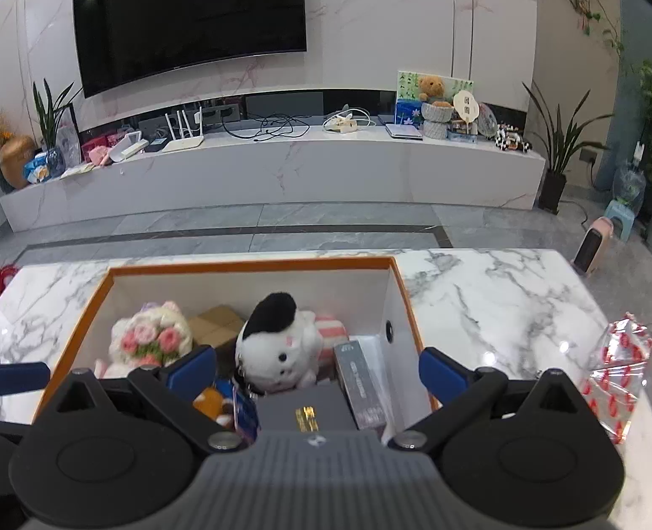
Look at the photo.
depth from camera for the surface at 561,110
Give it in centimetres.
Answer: 124.9
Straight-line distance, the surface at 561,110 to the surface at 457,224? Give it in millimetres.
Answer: 1027
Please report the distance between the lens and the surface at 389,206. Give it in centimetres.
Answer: 144.3
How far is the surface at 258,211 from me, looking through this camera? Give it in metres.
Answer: 1.424
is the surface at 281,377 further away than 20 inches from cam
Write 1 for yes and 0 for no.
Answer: 0
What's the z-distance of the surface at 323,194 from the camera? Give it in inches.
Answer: 56.9
